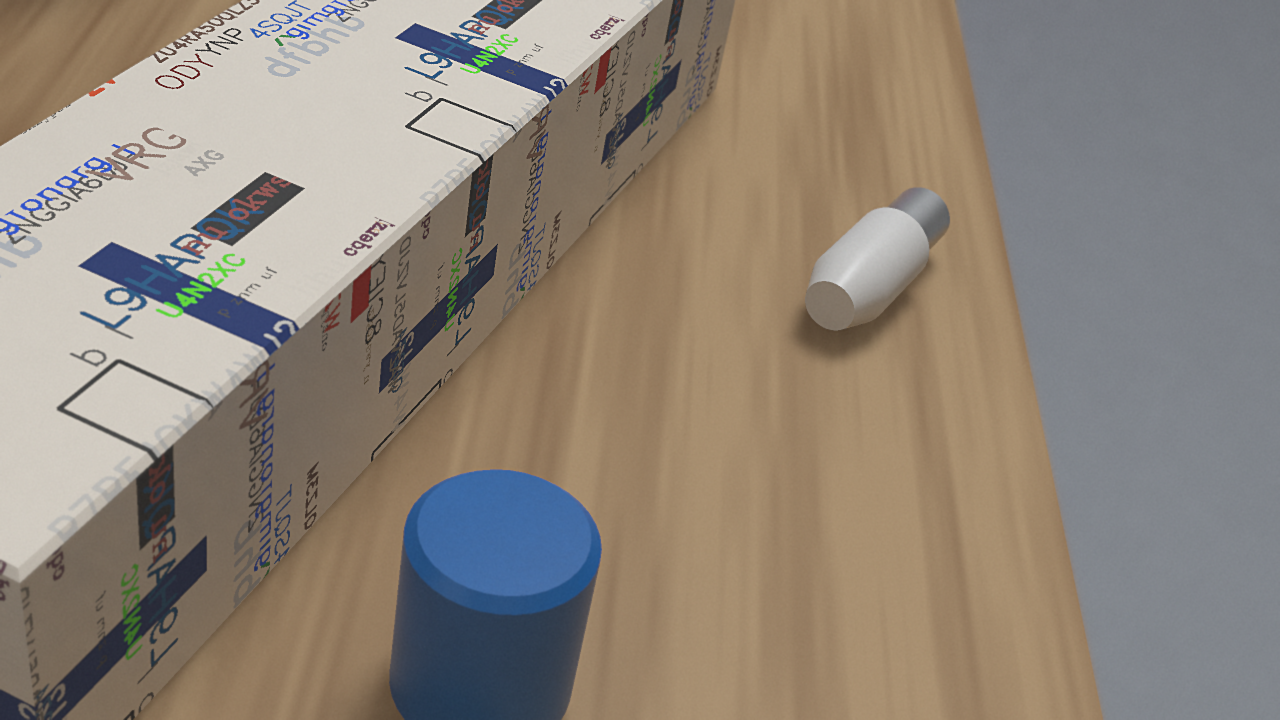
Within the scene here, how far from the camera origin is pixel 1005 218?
6.958 ft

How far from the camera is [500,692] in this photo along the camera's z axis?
0.578 ft

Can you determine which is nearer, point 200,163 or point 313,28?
point 200,163

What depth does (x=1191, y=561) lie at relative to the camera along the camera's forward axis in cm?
165.6

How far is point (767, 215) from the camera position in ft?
0.930

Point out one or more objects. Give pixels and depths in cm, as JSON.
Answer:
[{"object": "cylinder", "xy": [492, 599], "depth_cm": 16.8}]

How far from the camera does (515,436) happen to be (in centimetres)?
22.8

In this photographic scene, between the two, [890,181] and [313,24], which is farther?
[890,181]

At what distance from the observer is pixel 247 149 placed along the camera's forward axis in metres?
0.205

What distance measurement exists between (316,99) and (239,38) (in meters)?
0.019

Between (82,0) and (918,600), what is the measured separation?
19.6 cm

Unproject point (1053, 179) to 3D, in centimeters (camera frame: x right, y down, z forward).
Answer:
(58.0, -25.3, 222.2)

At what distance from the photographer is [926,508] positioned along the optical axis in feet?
0.756

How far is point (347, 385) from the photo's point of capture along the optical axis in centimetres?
20.0

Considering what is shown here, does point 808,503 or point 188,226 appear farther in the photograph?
point 808,503

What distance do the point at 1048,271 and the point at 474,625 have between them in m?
1.952

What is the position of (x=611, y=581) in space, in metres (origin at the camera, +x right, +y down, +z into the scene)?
(-0.004, 0.029, 0.209)

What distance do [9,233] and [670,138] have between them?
0.464ft
